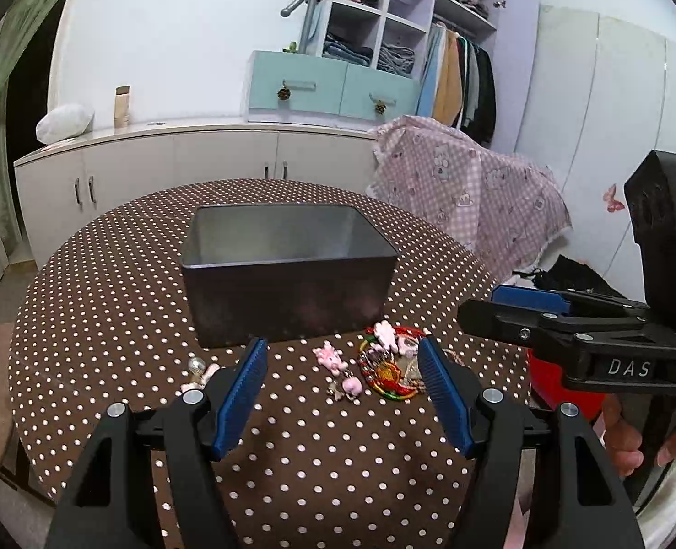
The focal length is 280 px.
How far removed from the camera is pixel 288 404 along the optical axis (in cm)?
15.4

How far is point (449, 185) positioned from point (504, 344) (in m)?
0.73

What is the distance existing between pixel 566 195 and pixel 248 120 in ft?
4.70

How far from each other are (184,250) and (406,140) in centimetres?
104.4

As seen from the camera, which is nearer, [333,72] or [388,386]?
[388,386]

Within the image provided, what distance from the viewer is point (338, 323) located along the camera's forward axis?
204 millimetres

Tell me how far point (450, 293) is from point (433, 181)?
731 mm

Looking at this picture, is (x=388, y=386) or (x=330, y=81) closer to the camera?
(x=388, y=386)

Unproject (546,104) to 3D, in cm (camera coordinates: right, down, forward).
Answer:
(104.0, -84.7, 92.8)

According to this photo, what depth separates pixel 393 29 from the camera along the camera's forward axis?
93.6cm

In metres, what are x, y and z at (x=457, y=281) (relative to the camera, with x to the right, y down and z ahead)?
(0.135, 0.008, 0.300)

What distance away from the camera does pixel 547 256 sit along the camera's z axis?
3.565 ft

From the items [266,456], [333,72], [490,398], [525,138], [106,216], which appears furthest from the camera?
[525,138]

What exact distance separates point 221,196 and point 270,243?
0.22m

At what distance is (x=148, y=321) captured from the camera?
0.18 metres

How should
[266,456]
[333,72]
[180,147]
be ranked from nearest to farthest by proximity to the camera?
[266,456]
[180,147]
[333,72]

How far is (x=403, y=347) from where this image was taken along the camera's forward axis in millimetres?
201

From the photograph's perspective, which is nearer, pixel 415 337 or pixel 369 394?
pixel 369 394

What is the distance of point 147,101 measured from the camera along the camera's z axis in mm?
921

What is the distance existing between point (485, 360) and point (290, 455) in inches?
6.66

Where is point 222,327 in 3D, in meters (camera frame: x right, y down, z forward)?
(-0.075, 0.035, 0.170)

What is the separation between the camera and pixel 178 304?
0.20 metres

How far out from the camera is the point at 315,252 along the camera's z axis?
0.895ft
